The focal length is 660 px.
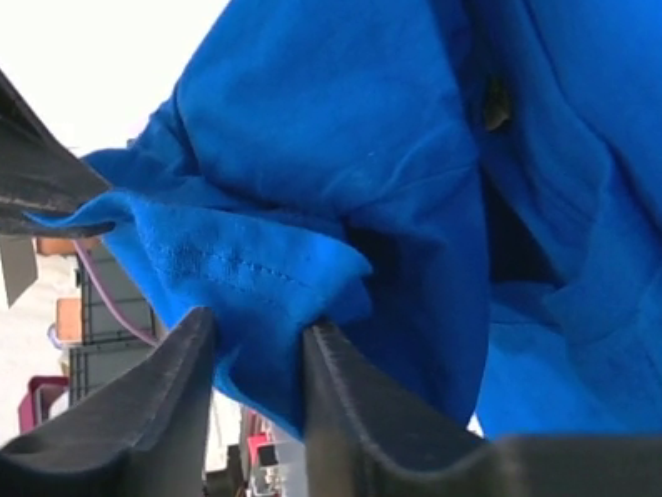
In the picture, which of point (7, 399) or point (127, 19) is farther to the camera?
point (7, 399)

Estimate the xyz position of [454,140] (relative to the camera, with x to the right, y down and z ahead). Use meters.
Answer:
(0.033, -0.029, 0.181)

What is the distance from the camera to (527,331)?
0.737 feet

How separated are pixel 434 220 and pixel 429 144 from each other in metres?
0.021

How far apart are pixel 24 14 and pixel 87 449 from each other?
81.9cm

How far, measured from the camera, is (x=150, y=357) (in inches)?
4.14

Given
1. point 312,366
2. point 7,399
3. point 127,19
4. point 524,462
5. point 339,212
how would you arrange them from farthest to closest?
1. point 7,399
2. point 127,19
3. point 339,212
4. point 312,366
5. point 524,462

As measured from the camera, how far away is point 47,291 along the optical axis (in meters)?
2.860

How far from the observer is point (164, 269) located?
5.73 inches

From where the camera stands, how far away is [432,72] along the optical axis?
0.610ft

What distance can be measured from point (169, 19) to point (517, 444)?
2.772 ft

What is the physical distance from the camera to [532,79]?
0.670ft

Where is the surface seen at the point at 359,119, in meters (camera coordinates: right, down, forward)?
(0.008, -0.036, 0.184)

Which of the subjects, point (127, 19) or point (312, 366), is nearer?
point (312, 366)

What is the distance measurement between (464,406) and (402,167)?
6.6 cm

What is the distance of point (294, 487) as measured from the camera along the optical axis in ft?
2.620

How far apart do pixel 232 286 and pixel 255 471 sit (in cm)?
85.6

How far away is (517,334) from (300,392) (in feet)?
0.372

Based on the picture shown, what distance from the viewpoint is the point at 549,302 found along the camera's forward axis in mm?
184

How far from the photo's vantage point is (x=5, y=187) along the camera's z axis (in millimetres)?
154

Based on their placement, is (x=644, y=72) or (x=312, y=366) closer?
(x=312, y=366)

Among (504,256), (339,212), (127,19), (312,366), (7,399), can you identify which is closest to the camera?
(312,366)

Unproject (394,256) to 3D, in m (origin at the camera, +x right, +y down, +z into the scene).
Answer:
(0.017, 0.002, 0.183)
